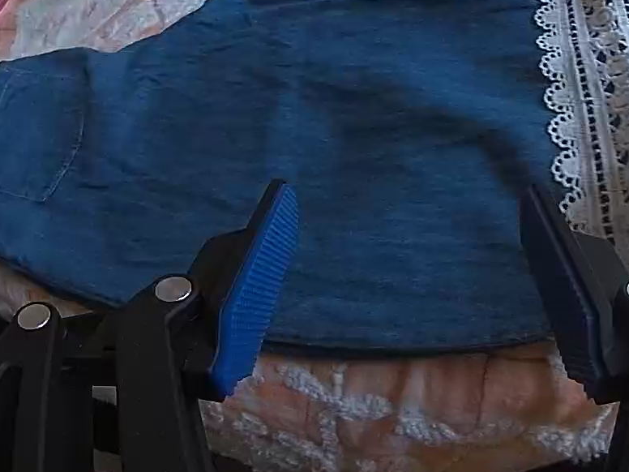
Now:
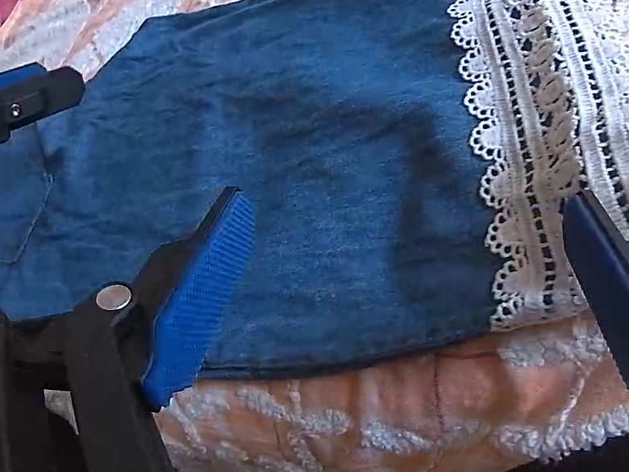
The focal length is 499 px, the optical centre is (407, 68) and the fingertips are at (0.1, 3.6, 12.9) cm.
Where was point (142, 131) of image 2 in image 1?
[208, 97]
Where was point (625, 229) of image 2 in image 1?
out of view
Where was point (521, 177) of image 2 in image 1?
[596, 206]
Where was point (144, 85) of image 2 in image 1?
[214, 52]
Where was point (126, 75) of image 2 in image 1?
[195, 39]
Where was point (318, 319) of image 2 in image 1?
[379, 306]
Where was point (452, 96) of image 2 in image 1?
[536, 122]
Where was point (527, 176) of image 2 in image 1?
[602, 207]
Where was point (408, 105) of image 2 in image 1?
[492, 122]
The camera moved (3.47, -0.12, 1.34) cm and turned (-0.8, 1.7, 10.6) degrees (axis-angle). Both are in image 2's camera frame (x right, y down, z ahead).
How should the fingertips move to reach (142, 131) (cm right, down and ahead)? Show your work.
Match in image 1: (208, 97)
Lens distortion: too large to triangulate
Estimated depth ≈ 25.8 cm
Right of the camera ≈ -15.4 cm
Down from the camera ≈ 3.7 cm
Offset = (right, down, depth) - fingertips = (-15.4, 3.7, 25.8) - (0.1, 3.6, 12.9) = (-15.5, 0.1, 12.9) cm
Would the fingertips close on that exact spot? no
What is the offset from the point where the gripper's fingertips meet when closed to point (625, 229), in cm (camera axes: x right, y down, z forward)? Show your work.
Match in image 1: out of view, so can't triangulate
Estimated depth ≈ 11.9 cm
Right of the camera ≈ 5.8 cm
Down from the camera ≈ 4.3 cm
Offset = (right, down, depth) - fingertips = (5.8, 4.3, 11.9) - (0.1, 3.6, 12.9) = (5.7, 0.7, -1.0) cm
Would the fingertips close on that exact spot? no
